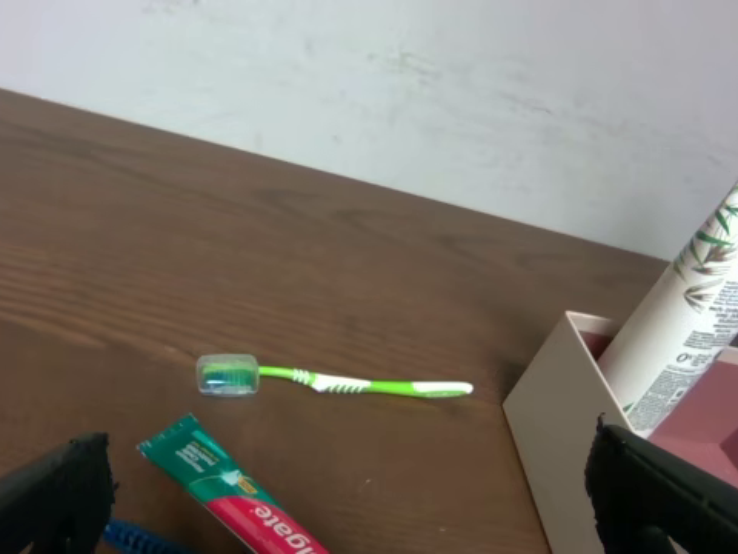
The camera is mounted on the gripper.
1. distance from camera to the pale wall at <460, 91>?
0.564 metres
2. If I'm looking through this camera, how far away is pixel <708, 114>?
0.590 metres
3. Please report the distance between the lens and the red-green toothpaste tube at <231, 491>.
0.237 metres
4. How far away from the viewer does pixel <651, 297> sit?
0.282 metres
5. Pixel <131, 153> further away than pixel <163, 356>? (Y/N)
Y
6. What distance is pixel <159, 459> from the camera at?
0.247 metres
